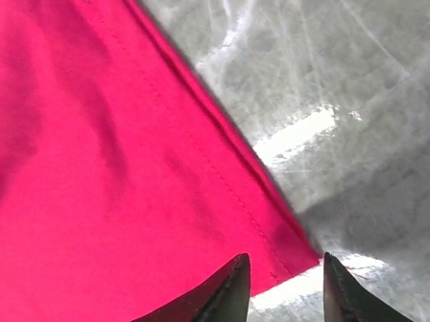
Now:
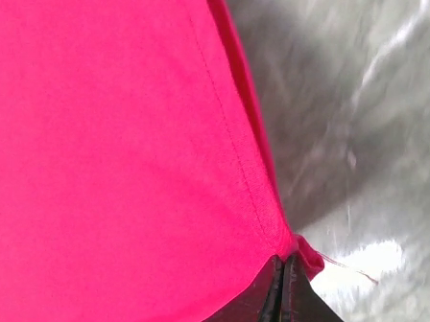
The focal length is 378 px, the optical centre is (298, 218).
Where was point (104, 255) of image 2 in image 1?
out of view
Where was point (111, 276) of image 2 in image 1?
out of view
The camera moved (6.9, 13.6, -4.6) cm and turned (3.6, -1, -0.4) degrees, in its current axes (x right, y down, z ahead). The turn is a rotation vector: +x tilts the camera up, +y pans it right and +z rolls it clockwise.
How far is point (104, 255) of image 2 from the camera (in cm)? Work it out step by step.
Same point in image 1: out of view, so can't triangulate
Estimated depth ≈ 25.9 cm
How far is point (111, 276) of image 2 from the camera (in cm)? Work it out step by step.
Same point in image 1: out of view, so can't triangulate
Estimated depth ≈ 26.3 cm
